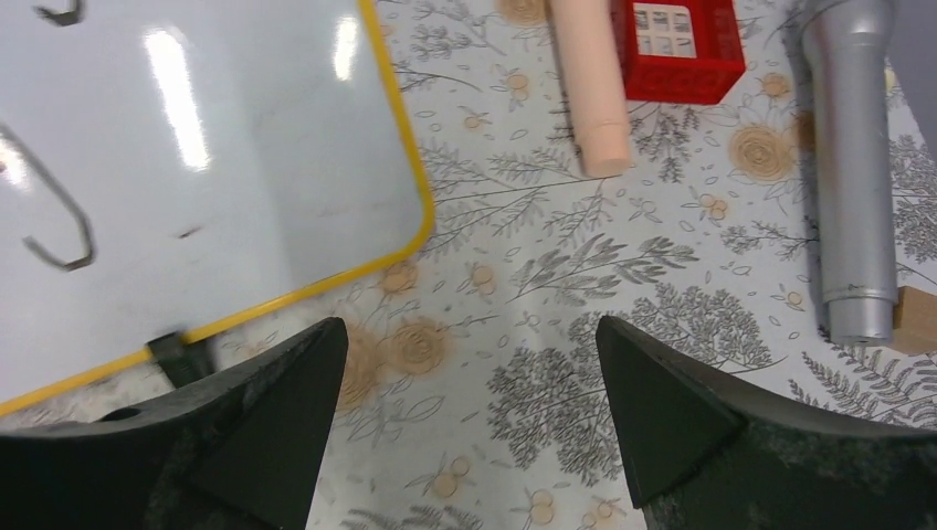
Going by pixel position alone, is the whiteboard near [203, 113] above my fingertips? Yes.
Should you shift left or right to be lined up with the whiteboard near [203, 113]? The answer is left.
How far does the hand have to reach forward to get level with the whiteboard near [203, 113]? Approximately 0.082 meters.
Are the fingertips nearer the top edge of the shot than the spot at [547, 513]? Yes.
